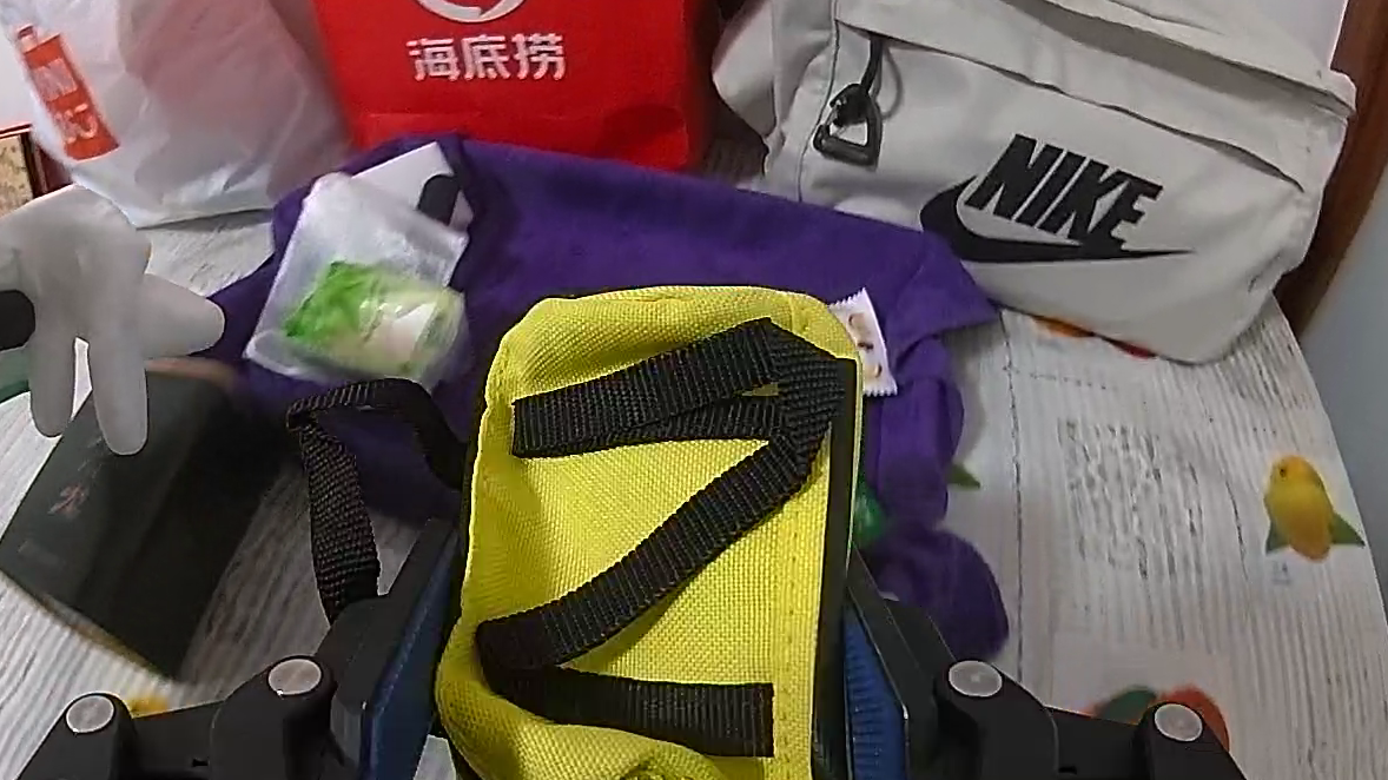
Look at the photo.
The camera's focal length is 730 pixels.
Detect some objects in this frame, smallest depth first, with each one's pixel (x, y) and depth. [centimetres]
1. green plastic packet: [370, 319]; 31.7 cm
2. white plastic bag: [359, 286]; 32.5 cm
3. purple cloth: [543, 225]; 40.4 cm

